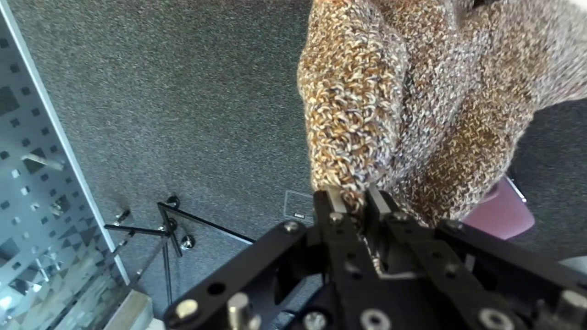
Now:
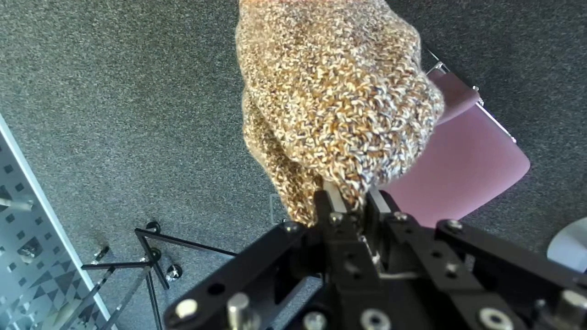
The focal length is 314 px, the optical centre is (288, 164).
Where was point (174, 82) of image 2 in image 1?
[210, 77]
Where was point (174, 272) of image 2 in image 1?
[188, 242]
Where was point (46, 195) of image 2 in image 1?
[76, 157]
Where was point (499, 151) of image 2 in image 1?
[509, 207]
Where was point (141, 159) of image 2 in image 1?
[170, 140]
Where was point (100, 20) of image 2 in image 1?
[146, 9]
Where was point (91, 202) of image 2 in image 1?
[117, 170]
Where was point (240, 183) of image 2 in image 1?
[260, 176]
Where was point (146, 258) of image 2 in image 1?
[163, 227]
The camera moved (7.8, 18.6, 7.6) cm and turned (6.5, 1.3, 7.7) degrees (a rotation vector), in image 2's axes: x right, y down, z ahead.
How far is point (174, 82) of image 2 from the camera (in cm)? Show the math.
Match in image 1: (210, 77)
Lens distortion: small
Without the rotation = (210, 77) rotated by (-6.5, -1.3, -7.7) degrees = (196, 125)
Parallax in y = 125 − 82 = 43 px
Pixels from centre = 125 − 164 = -39 px
Depth = (focal length × move down − pixels from centre × move ahead) ÷ parallax = (314 × 18.6 − (-39) × 7.6) ÷ 43 = (5840.4 − (-296.4)) ÷ 43 = 6136.8 ÷ 43 = 142.7 cm
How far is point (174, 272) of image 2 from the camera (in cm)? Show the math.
Match in image 1: (188, 242)
Lens distortion: small
Without the rotation = (188, 242) rotated by (-6.5, -1.3, -7.7) degrees = (190, 296)
Parallax in y = 296 − 272 = 24 px
Pixels from centre = 296 − 164 = 132 px
Depth = (focal length × move down − pixels from centre × move ahead) ÷ parallax = (314 × 18.6 − 132 × 7.6) ÷ 24 = (5840.4 − 1003.2) ÷ 24 = 4837.2 ÷ 24 = 201.5 cm
